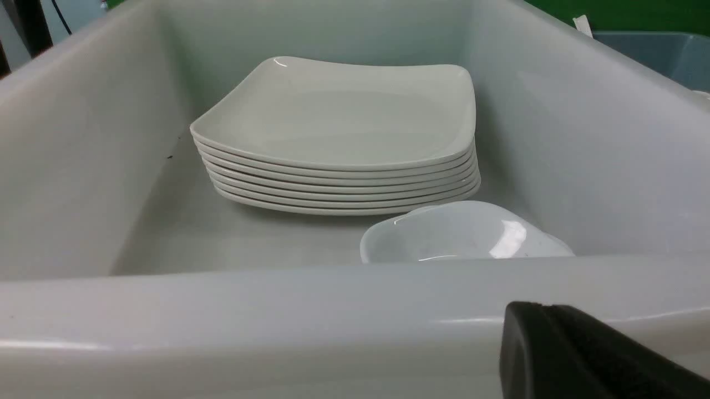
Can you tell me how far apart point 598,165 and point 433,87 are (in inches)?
8.86

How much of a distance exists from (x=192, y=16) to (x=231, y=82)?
0.081 metres

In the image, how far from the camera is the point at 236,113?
46.7 centimetres

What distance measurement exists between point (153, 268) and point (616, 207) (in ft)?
1.071

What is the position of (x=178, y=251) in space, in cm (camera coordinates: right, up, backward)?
(-14.0, -3.6, -39.5)

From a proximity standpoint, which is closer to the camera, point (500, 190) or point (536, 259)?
point (536, 259)

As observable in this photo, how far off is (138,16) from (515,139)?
1.254 ft

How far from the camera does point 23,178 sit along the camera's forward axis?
11.18 inches

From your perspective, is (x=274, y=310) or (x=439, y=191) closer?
(x=274, y=310)

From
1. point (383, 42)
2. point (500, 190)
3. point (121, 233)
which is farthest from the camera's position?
point (383, 42)

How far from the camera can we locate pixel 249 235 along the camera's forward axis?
41.2 centimetres

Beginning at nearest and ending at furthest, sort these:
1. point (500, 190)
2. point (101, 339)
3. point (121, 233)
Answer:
point (101, 339) → point (121, 233) → point (500, 190)

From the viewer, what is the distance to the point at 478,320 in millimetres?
138

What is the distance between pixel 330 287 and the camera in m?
0.148

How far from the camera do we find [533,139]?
435mm

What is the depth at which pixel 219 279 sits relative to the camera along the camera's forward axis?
15.1 centimetres

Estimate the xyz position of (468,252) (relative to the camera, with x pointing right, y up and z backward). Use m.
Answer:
(0.077, -0.033, -0.346)

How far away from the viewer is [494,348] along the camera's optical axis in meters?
0.138

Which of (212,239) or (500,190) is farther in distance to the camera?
(500,190)

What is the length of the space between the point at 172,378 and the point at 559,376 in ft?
0.320

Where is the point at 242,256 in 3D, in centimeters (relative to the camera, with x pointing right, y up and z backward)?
(-8.9, -4.0, -38.7)

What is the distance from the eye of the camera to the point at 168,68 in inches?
21.77

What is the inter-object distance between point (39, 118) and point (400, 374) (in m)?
0.280
